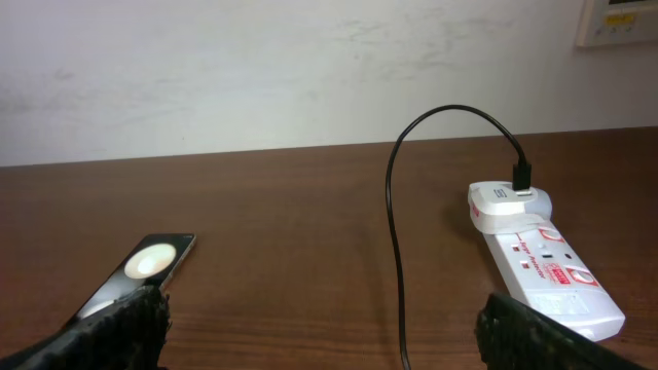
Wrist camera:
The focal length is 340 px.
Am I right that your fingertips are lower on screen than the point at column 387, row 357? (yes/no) no
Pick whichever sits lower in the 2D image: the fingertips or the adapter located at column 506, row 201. the fingertips
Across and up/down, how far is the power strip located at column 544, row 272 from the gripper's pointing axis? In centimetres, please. 18.2 centimetres right, then 11.2 centimetres down
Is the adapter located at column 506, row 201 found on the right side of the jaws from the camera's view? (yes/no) yes
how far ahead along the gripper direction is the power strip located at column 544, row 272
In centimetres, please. ~15.1 centimetres
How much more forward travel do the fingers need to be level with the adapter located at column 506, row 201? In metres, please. ~0.211 metres
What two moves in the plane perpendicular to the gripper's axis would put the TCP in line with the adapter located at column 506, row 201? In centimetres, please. 17.1 centimetres right, then 7.6 centimetres down
